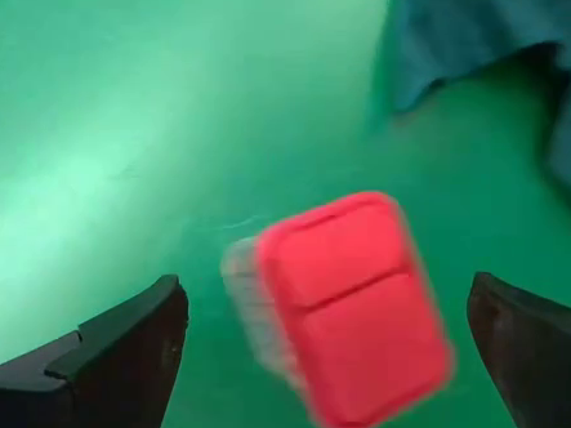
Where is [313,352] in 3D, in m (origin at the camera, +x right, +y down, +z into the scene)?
(0.008, 0.040, 0.119)

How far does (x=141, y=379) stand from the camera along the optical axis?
0.078 m

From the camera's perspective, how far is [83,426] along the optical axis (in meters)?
0.061

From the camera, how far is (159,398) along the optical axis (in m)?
0.087

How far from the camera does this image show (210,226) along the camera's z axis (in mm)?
195

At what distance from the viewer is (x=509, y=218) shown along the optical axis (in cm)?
24.2

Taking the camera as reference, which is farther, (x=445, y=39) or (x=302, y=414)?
(x=445, y=39)

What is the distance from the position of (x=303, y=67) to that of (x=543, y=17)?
12.4 centimetres

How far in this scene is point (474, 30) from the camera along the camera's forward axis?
0.733ft

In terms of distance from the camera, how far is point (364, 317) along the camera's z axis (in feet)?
0.403

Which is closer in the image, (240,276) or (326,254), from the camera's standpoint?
(326,254)

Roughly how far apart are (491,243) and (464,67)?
3.92 inches

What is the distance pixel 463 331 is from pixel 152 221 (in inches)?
6.76

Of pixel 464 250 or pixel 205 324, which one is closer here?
pixel 205 324

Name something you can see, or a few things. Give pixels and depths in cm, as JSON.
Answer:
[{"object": "red-topped spice box", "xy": [349, 310], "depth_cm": 12.2}]

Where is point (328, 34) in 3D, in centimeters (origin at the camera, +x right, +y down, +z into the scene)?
(2.3, -9.6, 22.5)

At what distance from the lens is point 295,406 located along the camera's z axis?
0.638 ft

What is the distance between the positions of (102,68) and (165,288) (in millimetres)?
137
